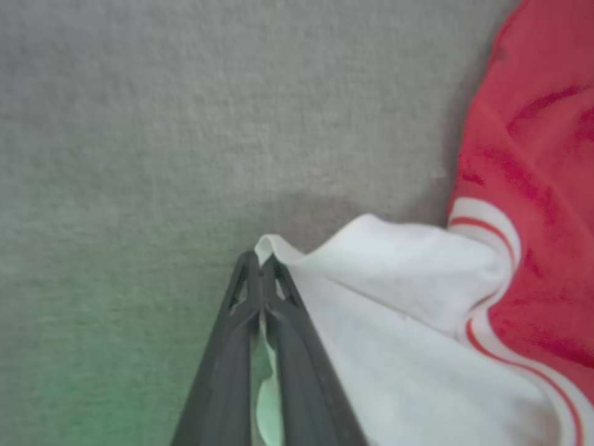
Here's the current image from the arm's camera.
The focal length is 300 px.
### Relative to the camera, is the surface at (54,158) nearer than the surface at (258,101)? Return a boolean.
True

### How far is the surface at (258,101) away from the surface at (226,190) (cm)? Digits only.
3.6

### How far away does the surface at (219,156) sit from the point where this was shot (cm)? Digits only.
10.3

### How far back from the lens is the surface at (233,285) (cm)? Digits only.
8.3

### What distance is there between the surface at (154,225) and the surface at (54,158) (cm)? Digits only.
3.8

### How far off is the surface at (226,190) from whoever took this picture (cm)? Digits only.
10.3

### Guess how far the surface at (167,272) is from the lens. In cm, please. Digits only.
9.5

